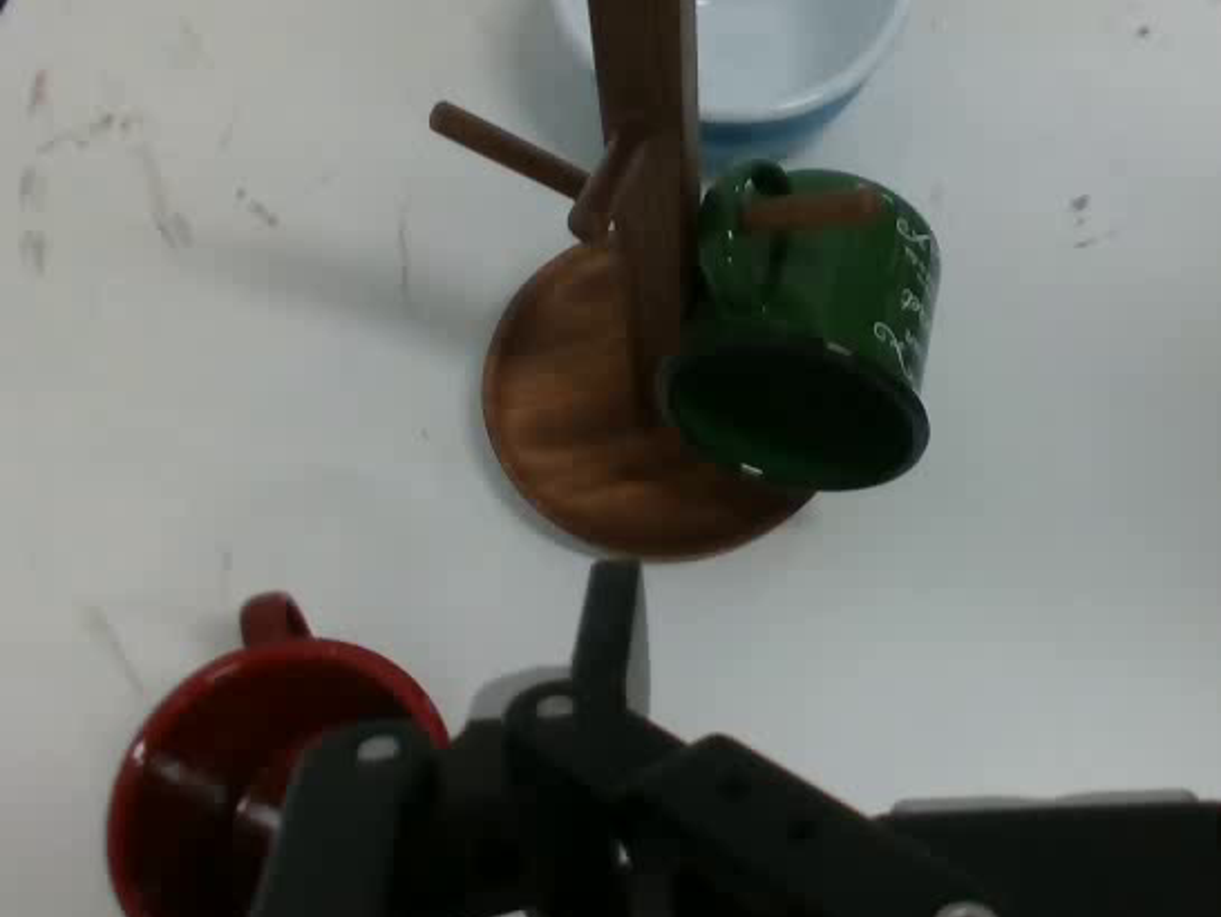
### Before the grasp: does the green mug at (792, 381) fit within a 0.04 m grip aperture?
No

### Sanity check: how long is the green mug at (792, 381) really?
Probably 0.111 m.

### Give an estimate of the distance between the green mug at (792, 381) and the red mug at (206, 768).
I get 0.232 m.

### between the wooden mug tree and the red mug at (206, 768) which is further from camera
The wooden mug tree, I'd say.

